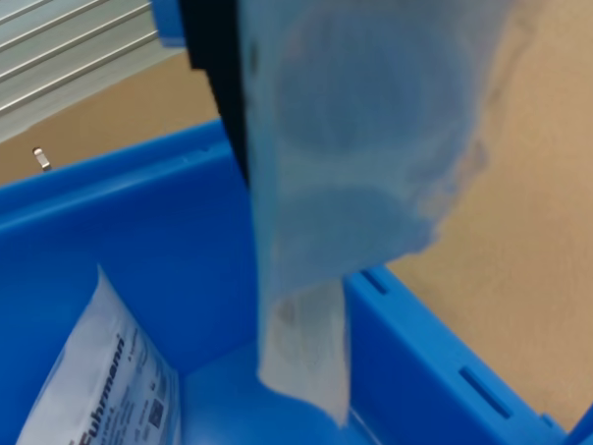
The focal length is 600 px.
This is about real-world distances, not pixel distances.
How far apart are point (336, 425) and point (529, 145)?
0.194m

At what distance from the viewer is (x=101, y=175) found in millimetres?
186

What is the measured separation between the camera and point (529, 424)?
19.4 centimetres

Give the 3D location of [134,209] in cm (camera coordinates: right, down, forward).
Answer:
(-5.0, -0.4, 18.9)

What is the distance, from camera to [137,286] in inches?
8.32

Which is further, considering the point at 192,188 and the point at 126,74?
the point at 126,74

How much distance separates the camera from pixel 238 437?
0.248 metres

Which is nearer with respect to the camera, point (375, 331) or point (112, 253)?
point (112, 253)

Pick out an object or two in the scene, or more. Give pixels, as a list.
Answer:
- thin white packet (306, 349)

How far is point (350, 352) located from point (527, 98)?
0.207 metres

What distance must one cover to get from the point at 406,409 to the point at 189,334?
0.090 meters

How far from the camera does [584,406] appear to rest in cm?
25.2

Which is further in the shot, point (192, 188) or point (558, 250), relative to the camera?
point (558, 250)

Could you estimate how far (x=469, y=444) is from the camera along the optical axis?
0.205m

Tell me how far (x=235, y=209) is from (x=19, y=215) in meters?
0.071

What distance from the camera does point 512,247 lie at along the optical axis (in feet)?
0.998

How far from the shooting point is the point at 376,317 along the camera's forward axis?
0.224m

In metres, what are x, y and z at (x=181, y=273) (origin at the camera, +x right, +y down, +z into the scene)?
(-0.042, 0.019, 0.221)
